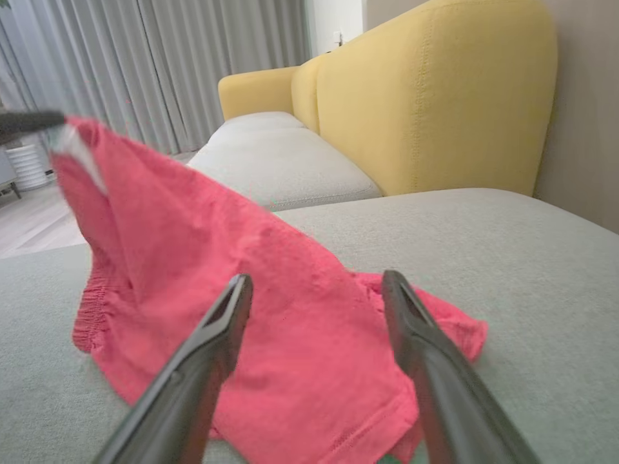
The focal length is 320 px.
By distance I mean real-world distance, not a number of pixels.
The distance separating pixel <209, 328> and pixel <197, 118> is roughly 3873 mm.
From the lens, pixel <39, 205> is about 2306 mm away.
In this image, the depth of pixel <404, 299> is roughly 90 mm.
The range from the camera to pixel <209, 328> is 82 mm.
Looking through the camera, pixel <502, 385> is about 191 mm away.
The camera depth at pixel <301, 443> is 164 mm.
Going straight from pixel <301, 443> to pixel <39, 205> covers 2923 mm.
